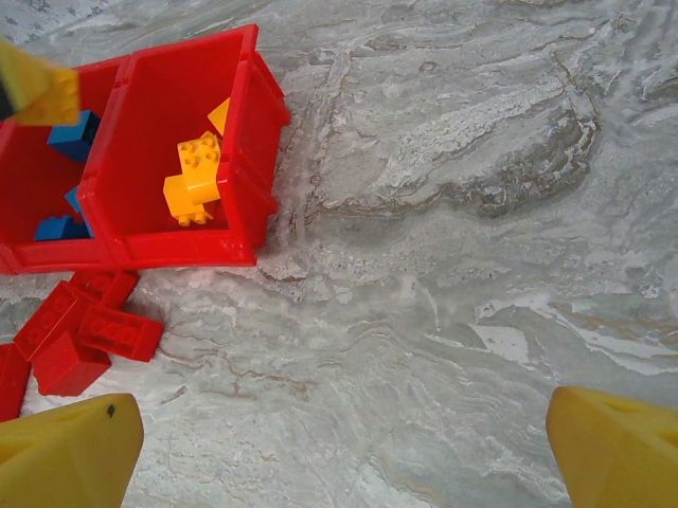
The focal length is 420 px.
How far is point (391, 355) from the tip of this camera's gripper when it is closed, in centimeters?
18.4

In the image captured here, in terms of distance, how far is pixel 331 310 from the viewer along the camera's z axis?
11.64 inches

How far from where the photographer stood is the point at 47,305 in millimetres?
350

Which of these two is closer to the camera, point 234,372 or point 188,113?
point 234,372

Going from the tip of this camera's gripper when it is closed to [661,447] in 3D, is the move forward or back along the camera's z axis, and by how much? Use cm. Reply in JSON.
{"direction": "back", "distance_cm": 3.0}

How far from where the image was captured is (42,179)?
0.384m

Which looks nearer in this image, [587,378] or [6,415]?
[587,378]

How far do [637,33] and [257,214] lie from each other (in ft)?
1.017

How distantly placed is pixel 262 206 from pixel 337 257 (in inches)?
2.70

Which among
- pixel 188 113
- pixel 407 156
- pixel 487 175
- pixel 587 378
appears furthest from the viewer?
pixel 188 113

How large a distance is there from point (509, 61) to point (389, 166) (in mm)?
128

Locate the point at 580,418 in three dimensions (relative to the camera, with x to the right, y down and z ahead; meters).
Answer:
(0.048, 0.033, 0.082)

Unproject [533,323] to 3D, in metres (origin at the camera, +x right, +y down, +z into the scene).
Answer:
(0.118, 0.042, 0.252)

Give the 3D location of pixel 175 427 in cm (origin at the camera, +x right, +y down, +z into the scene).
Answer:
(-12.0, 12.6, 29.9)

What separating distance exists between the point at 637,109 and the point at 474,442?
248 mm

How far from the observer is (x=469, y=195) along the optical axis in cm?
29.6

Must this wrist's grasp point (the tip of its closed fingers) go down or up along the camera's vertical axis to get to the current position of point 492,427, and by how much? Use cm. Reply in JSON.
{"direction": "down", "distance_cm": 6.5}

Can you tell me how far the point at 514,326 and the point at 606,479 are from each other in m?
0.190

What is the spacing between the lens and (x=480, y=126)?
1.028 feet

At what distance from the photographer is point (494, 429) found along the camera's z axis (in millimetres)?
238

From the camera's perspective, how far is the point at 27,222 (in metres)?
0.368

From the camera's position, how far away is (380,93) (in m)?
0.354

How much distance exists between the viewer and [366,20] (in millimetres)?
392

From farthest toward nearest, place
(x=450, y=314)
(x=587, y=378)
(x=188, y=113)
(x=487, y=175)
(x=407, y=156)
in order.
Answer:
(x=188, y=113)
(x=407, y=156)
(x=487, y=175)
(x=450, y=314)
(x=587, y=378)

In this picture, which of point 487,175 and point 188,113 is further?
point 188,113

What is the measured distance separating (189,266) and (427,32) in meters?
0.286

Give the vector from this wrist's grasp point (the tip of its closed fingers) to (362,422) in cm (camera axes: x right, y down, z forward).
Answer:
(1.3, 7.1, 16.8)
